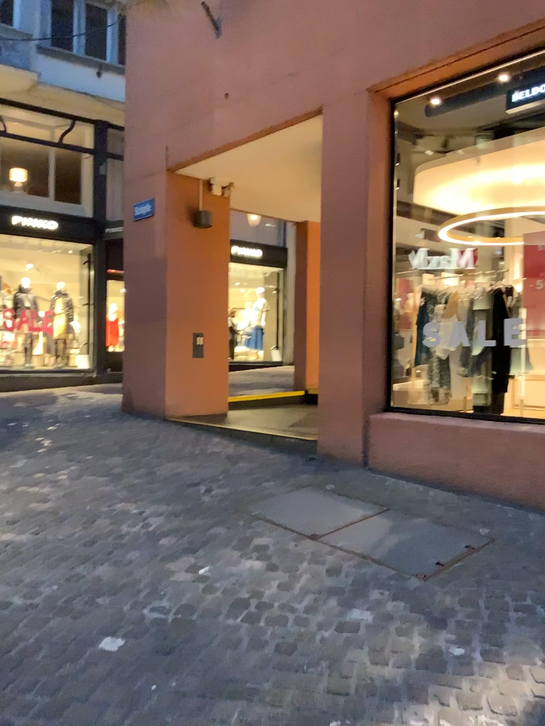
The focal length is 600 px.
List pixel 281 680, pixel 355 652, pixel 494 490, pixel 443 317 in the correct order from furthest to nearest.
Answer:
pixel 443 317 → pixel 494 490 → pixel 355 652 → pixel 281 680

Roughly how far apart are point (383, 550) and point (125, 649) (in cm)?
145

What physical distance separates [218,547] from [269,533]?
341 millimetres

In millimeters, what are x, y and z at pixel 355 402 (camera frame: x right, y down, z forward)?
(674, 385, 4855)

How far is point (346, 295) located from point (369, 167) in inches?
40.7

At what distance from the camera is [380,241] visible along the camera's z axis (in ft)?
15.8

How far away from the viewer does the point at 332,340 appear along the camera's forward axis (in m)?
4.94

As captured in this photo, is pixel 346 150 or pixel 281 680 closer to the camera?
pixel 281 680

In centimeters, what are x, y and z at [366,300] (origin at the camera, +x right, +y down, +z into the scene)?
(76, -44, 480)

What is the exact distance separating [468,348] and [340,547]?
2219 mm

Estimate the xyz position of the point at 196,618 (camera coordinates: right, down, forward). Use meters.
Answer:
(-0.31, 1.09, 2.49)

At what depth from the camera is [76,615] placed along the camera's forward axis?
2.54 metres

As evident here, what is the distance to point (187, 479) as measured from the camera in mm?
4488

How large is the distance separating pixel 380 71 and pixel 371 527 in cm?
344

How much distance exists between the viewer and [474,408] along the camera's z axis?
482 centimetres

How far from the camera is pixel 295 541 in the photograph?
3.31m

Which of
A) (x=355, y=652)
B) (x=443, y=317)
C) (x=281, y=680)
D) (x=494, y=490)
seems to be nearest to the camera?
(x=281, y=680)

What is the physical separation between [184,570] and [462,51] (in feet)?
12.6

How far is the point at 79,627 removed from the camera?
2443 mm

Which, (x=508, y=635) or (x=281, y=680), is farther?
(x=508, y=635)

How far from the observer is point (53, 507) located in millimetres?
3885

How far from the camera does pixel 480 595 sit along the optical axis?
8.69 ft
